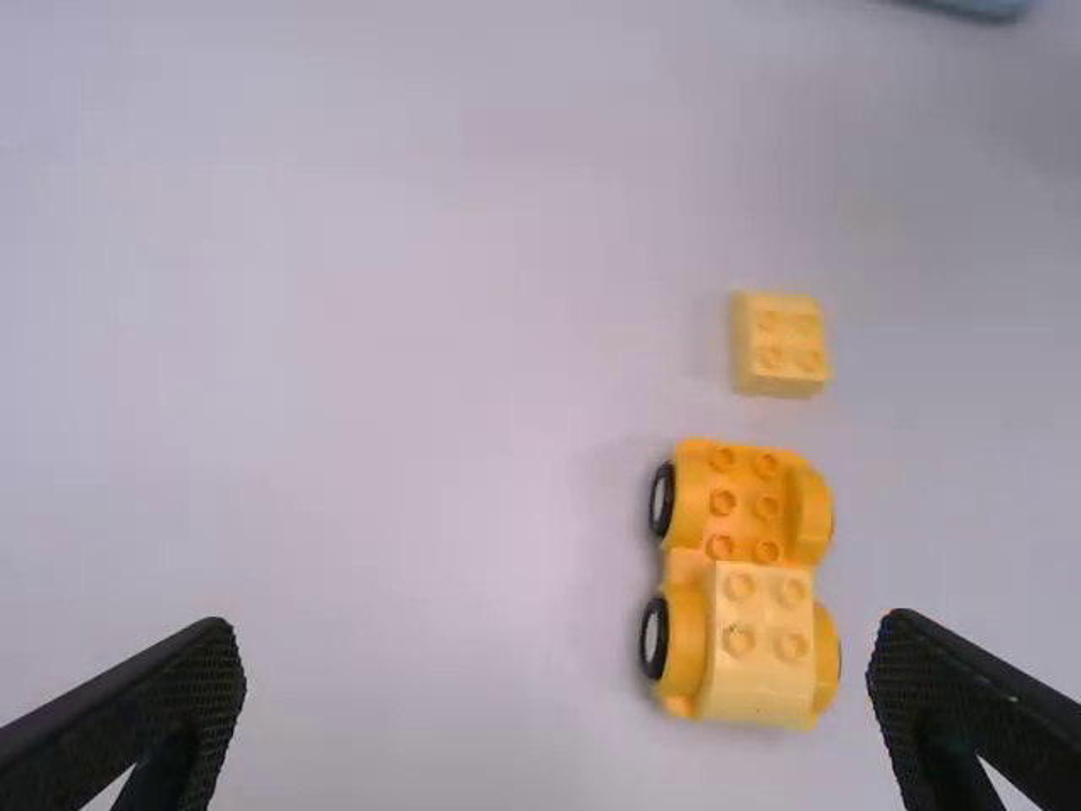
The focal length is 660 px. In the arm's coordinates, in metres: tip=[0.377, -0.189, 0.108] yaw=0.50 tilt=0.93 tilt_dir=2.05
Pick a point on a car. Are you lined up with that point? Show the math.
Car: at (725, 500)
Where the gripper would land if it went straight down: (547, 705)
Error right in the image ≈ 0.061 m
Error up in the image ≈ 0.064 m
Image right, in the arm's axes = (cos(yaw), sin(yaw)) = (cos(0.50), sin(0.50)) = (0.878, 0.479)
Image up, in the arm's axes = (-sin(yaw), cos(yaw)) = (-0.479, 0.878)
Move = error right * image right + error up * image up = 0.061 * (0.878, 0.479) + 0.064 * (-0.479, 0.878) = (0.023, 0.085) m
Target = tip + move = (0.377, -0.189) + (0.023, 0.085) = (0.400, -0.104) m
Length of the move = sqrt(0.023^2 + 0.085^2) = 0.088 m
Lined up (within 0.02 m)? 0.088 >= 0.02, so no
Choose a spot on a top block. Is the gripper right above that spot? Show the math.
Top block: at (759, 678)
Where the gripper would land if it went straight down: (547, 705)
Error right in the image ≈ 0.062 m
Error up in the image ≈ 0.006 m
Image right, in the arm's axes = (cos(yaw), sin(yaw)) = (cos(0.50), sin(0.50)) = (0.878, 0.479)
Image up, in the arm's axes = (-sin(yaw), cos(yaw)) = (-0.479, 0.878)
Move = error right * image right + error up * image up = 0.062 * (0.878, 0.479) + 0.006 * (-0.479, 0.878) = (0.052, 0.035) m
Target = tip + move = (0.377, -0.189) + (0.052, 0.035) = (0.429, -0.154) m
Length of the move = sqrt(0.052^2 + 0.035^2) = 0.063 m
Lined up (within 0.02 m)? 0.063 >= 0.02, so no
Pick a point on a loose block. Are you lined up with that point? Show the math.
Loose block: at (781, 347)
Where the gripper would land if it went straight down: (547, 705)
Error right in the image ≈ 0.092 m
Error up in the image ≈ 0.130 m
Image right, in the arm's axes = (cos(yaw), sin(yaw)) = (cos(0.50), sin(0.50)) = (0.878, 0.479)
Image up, in the arm's axes = (-sin(yaw), cos(yaw)) = (-0.479, 0.878)
Move = error right * image right + error up * image up = 0.092 * (0.878, 0.479) + 0.130 * (-0.479, 0.878) = (0.019, 0.158) m
Target = tip + move = (0.377, -0.189) + (0.019, 0.158) = (0.396, -0.031) m
Length of the move = sqrt(0.019^2 + 0.158^2) = 0.159 m
Lined up (within 0.02 m)? 0.159 >= 0.02, so no
